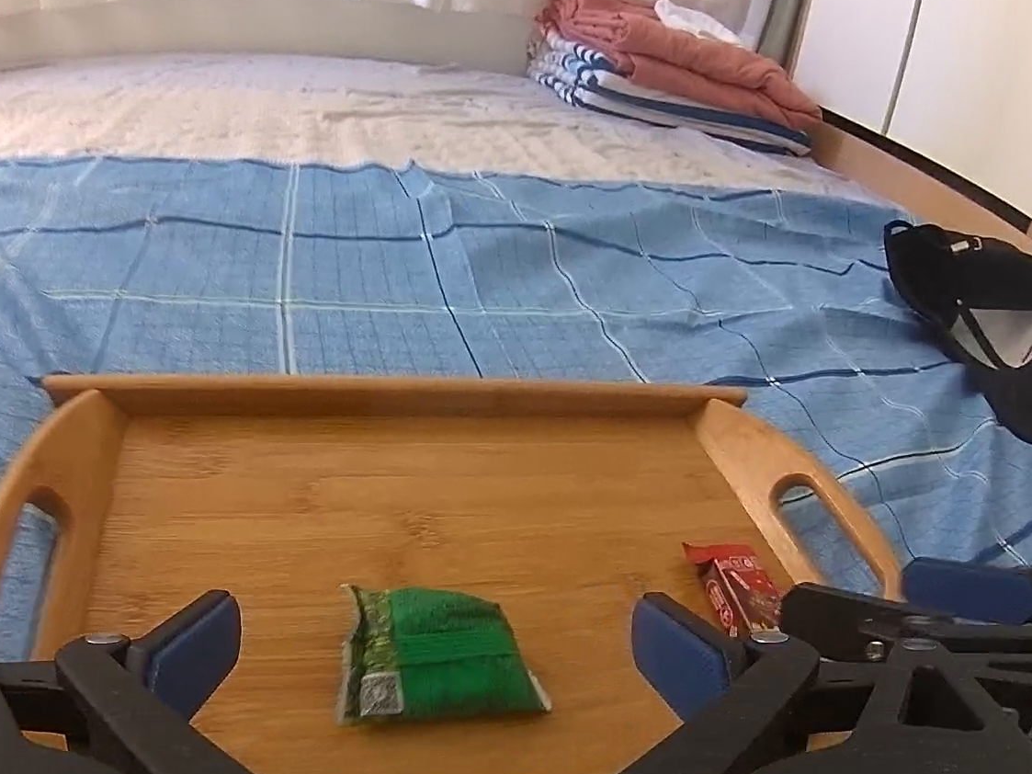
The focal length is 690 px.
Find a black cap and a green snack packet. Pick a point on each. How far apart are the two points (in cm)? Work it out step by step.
Black cap: at (997, 313), depth ≈ 56.9 cm
Green snack packet: at (439, 654), depth ≈ 20.7 cm
Difference across the image ≈ 64.9 cm
Depth difference = 56.9 - 20.7 = 36.2 cm
Total distance = √(difference across the image² + depth difference²) = √(64.9² + 36.2²) = 74.3 cm
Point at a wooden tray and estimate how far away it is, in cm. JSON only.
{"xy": [407, 442], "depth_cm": 31.5}
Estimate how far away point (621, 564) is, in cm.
27.5
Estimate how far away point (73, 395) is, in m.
0.285
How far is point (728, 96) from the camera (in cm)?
114.9
